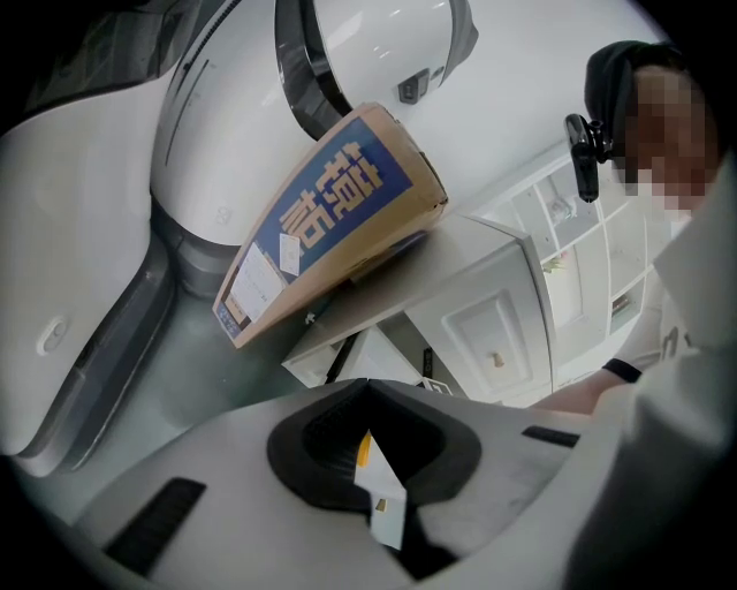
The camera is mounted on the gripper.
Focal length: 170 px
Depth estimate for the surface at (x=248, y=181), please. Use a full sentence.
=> The camera sees the surface at (x=248, y=181) at a depth of 27.5 centimeters.
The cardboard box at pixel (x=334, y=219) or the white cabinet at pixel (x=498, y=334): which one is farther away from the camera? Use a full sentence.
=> Of the two, the cardboard box at pixel (x=334, y=219) and the white cabinet at pixel (x=498, y=334), the farther is the white cabinet.
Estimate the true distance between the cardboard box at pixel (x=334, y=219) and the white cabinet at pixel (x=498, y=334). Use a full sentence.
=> distance from the cardboard box at pixel (x=334, y=219) to the white cabinet at pixel (x=498, y=334) is roughly 34.4 centimeters
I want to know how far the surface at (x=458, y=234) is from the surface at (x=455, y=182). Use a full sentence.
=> As the crow flies, the surface at (x=458, y=234) to the surface at (x=455, y=182) is 42.8 centimeters.
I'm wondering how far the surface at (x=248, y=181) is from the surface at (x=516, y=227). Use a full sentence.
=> The Euclidean distance from the surface at (x=516, y=227) to the surface at (x=248, y=181) measures 100.3 centimeters.
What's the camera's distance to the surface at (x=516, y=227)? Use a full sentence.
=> The surface at (x=516, y=227) has a depth from the camera of 63.7 centimeters.
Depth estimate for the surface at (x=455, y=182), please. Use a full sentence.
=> From the viewpoint of this photo, the surface at (x=455, y=182) is 63.0 centimeters away.
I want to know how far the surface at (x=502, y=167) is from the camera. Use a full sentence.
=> Looking through the camera, the surface at (x=502, y=167) is about 53.6 centimeters away.
